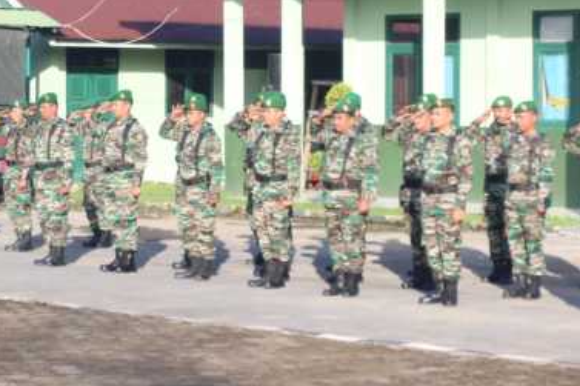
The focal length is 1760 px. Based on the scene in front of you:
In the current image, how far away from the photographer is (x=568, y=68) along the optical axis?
25.7m

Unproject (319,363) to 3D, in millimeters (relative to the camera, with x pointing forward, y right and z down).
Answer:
(12362, 205, 1196)

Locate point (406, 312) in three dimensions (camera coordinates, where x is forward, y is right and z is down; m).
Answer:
(15.36, 1.02, 1.04)

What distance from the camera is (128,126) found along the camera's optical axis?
18949mm

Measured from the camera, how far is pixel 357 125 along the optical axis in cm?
1644

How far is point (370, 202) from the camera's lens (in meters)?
16.4

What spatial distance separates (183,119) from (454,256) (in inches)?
162

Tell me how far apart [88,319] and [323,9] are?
2648 cm

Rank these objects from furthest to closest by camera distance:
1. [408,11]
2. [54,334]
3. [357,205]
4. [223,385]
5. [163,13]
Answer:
[163,13] > [408,11] > [357,205] > [54,334] > [223,385]

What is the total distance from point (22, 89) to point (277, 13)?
32.1 ft

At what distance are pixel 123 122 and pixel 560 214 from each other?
8145mm

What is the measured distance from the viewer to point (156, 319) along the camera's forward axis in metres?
14.8

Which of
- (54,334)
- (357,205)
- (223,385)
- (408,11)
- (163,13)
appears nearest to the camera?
(223,385)

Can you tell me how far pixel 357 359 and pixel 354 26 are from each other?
632 inches

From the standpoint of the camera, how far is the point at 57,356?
41.6ft

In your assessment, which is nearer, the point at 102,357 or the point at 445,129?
the point at 102,357

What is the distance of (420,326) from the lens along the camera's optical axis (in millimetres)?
14432

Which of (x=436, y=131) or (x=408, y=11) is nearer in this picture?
(x=436, y=131)

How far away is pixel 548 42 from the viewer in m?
25.8

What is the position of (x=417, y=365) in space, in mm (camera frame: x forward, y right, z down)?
(12290, 888, 1199)

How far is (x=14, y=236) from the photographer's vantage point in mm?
22972

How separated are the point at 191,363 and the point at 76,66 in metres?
22.5
